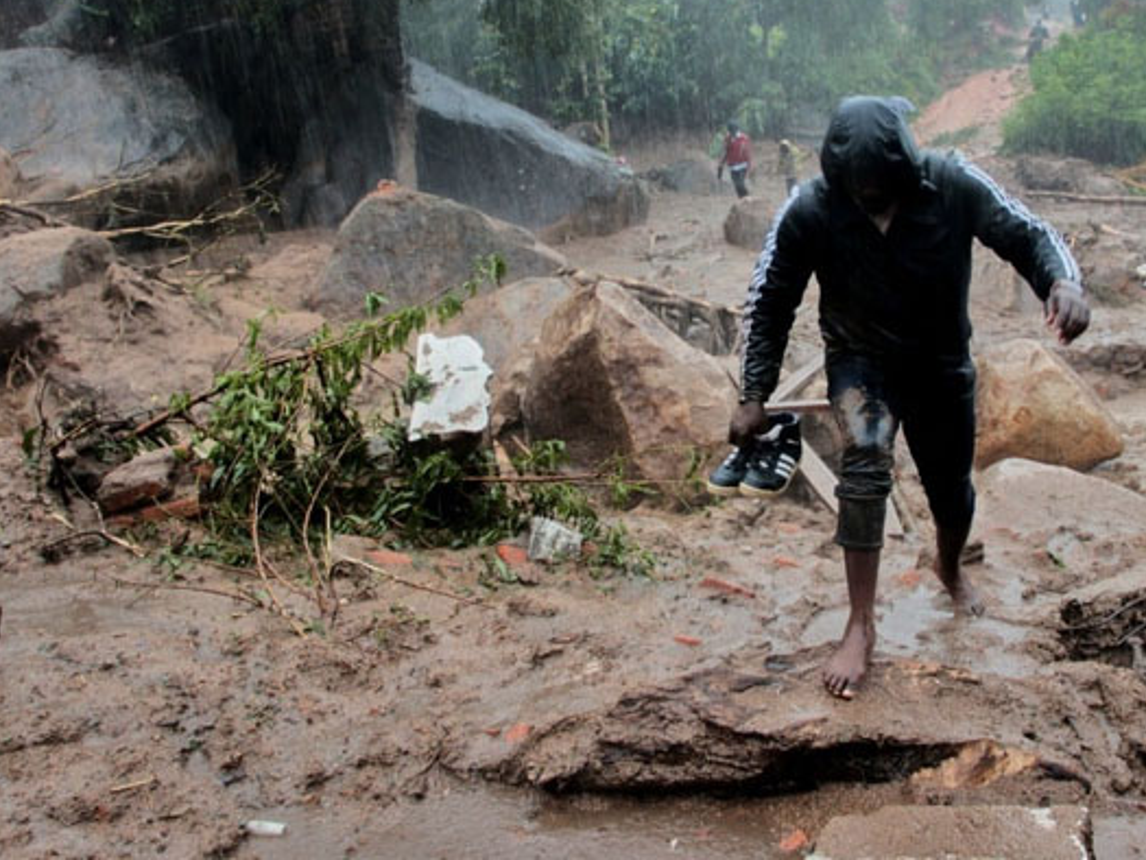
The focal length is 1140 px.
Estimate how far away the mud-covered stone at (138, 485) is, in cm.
432.0
